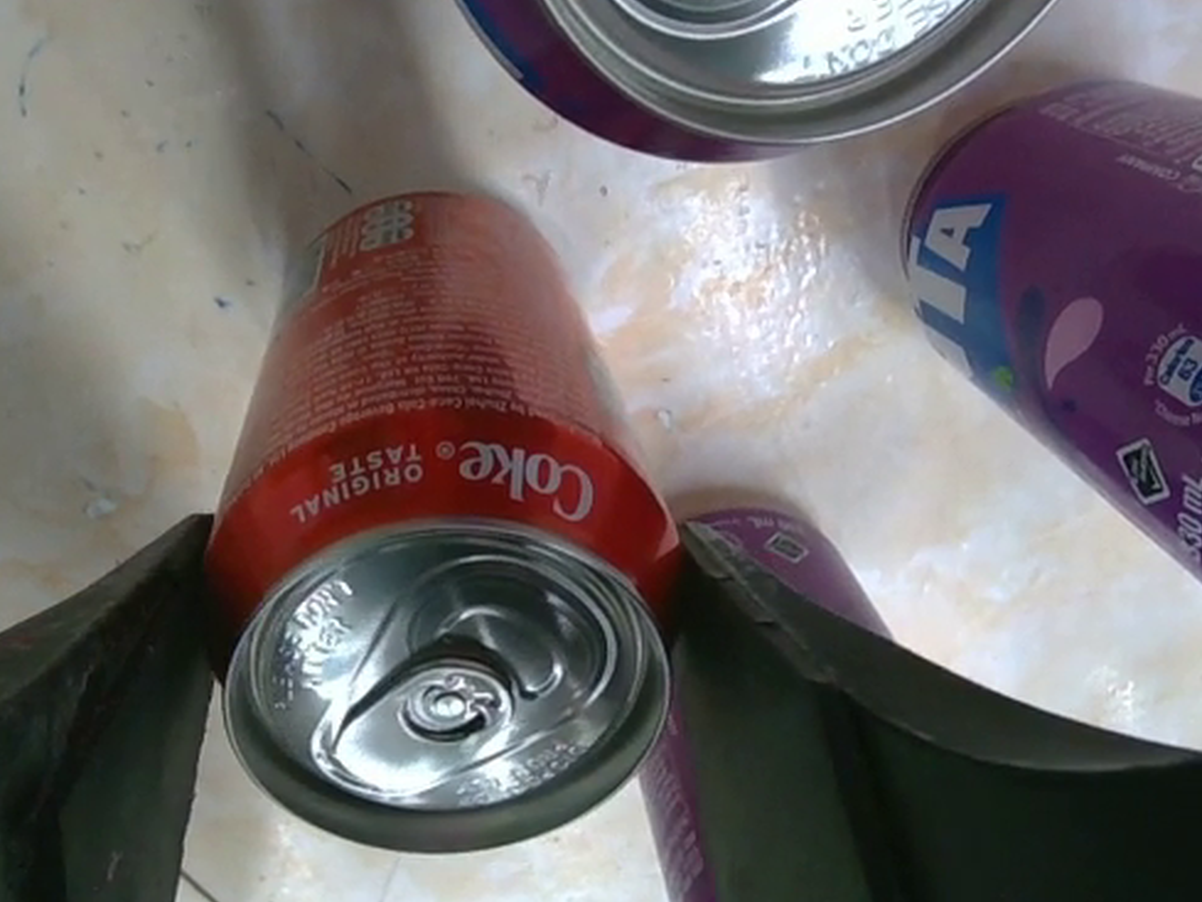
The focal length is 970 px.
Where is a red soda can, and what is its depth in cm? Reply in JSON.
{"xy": [443, 554], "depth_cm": 10.7}
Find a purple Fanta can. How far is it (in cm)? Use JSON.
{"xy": [1087, 234], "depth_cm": 15.4}
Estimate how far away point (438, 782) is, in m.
0.122
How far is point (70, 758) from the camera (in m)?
0.080
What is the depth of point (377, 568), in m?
0.108
